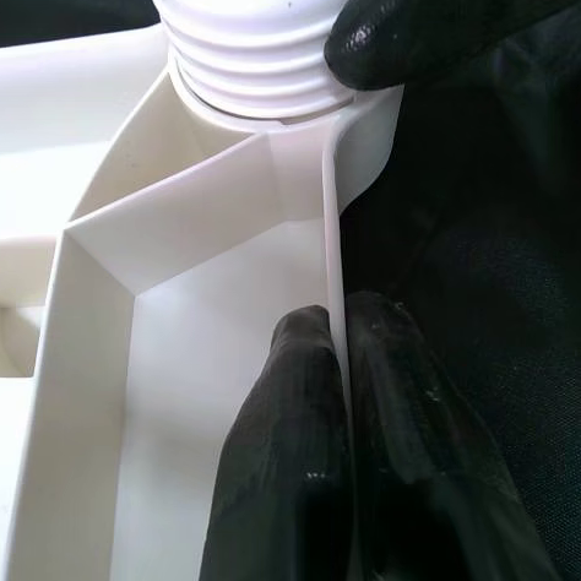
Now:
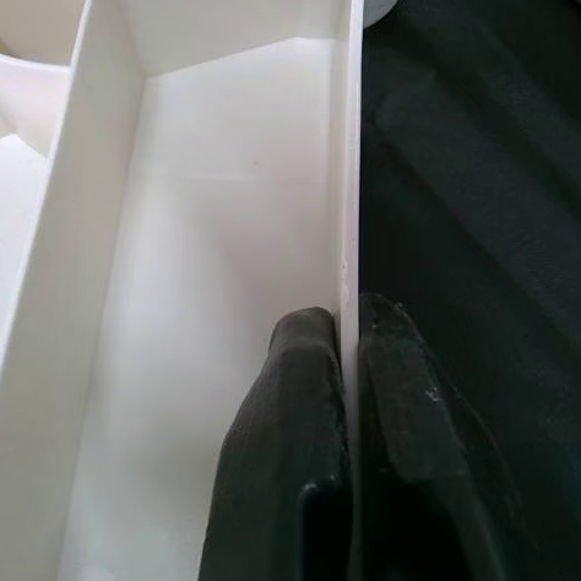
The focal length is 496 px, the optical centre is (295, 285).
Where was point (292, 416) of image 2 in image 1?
on the gripper
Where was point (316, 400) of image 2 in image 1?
on the gripper
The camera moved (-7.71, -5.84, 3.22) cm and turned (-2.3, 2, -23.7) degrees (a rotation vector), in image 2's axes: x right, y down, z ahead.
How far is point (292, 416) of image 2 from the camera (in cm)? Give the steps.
Same point in image 1: it moves with the camera, so can't triangulate
Depth by eye ~ 6.2 cm
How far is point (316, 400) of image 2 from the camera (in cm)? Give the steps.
Same point in image 1: it moves with the camera, so can't triangulate
Depth by eye ~ 6.4 cm
